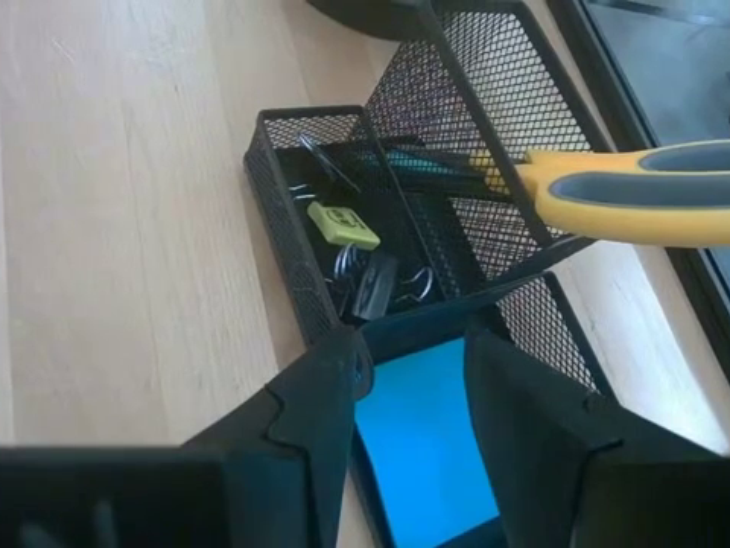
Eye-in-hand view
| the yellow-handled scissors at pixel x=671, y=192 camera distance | 0.13 meters |
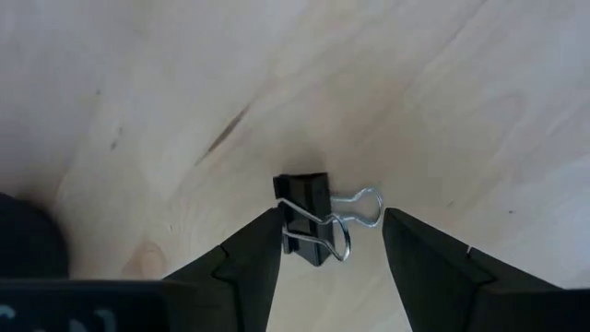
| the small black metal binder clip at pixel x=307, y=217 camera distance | 0.11 meters |
